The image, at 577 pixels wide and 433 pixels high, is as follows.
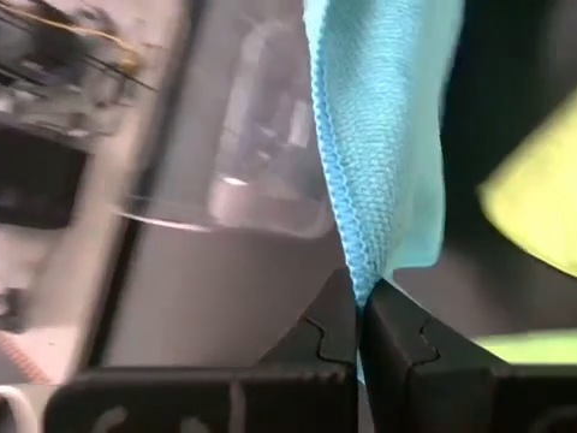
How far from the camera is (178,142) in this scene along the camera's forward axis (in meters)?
0.487

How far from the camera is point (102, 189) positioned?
224.0 centimetres

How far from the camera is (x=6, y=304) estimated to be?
249.8cm

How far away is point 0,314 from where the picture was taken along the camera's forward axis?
7.739ft

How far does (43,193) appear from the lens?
2376 mm

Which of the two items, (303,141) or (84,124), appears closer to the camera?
(303,141)

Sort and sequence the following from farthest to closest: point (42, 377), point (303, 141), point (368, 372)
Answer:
point (42, 377) → point (303, 141) → point (368, 372)

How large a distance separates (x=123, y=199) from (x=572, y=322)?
0.478 metres

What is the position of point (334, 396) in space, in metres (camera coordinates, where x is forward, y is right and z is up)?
(0.035, 0.004, -0.016)

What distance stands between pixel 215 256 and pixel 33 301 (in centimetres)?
247.6

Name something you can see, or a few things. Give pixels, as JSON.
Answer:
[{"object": "turquoise towel", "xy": [382, 120]}]

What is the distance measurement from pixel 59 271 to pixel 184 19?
2183mm

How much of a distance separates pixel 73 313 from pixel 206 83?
203.0cm

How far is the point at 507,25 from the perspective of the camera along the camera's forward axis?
0.276m

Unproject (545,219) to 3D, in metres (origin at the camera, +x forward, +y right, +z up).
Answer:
(0.233, 0.162, -0.002)

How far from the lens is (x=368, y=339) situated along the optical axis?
8.2 cm

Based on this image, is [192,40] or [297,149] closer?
[297,149]

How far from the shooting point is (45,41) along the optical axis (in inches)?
108.85
